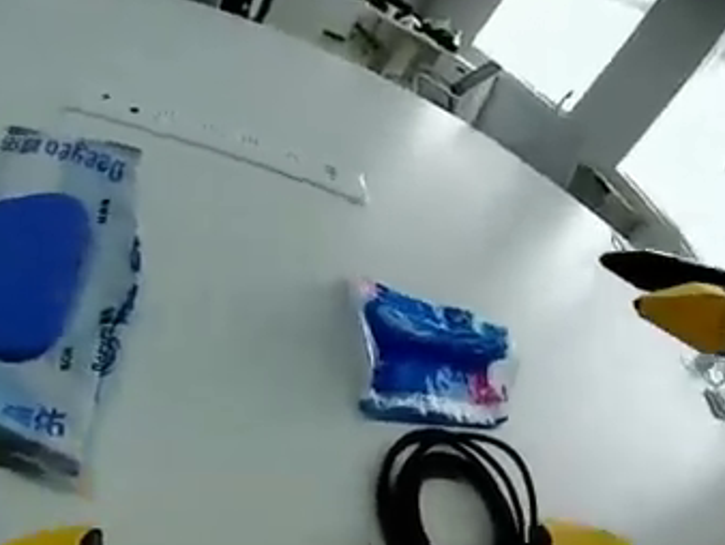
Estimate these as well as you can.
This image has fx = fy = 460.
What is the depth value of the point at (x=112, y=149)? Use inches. Looks like 10.1 in.
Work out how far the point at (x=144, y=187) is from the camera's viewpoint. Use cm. Approximately 28.3 cm.
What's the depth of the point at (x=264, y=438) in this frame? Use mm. Looks like 202 mm.
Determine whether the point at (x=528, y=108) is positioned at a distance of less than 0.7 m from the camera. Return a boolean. False
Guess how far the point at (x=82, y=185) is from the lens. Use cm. Approximately 23.3 cm.
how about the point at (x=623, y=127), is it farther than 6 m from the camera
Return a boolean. False
